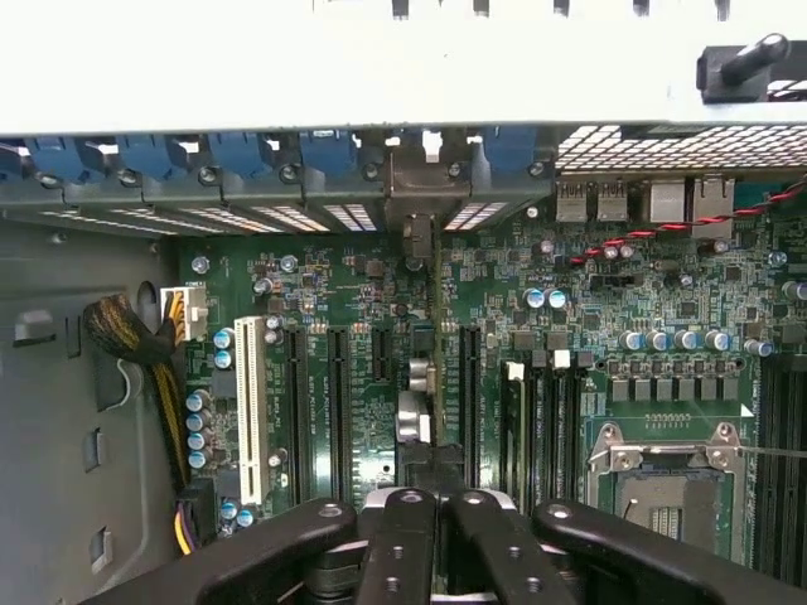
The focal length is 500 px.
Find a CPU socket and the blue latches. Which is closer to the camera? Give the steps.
CPU socket: pixel (662, 485), depth ≈ 23.7 cm
Blue latches: pixel (240, 158), depth ≈ 11.2 cm
Depths: 11.2 < 23.7
Answer: blue latches
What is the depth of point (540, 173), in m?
0.12
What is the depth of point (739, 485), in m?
0.24
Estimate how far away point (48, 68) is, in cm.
8.0
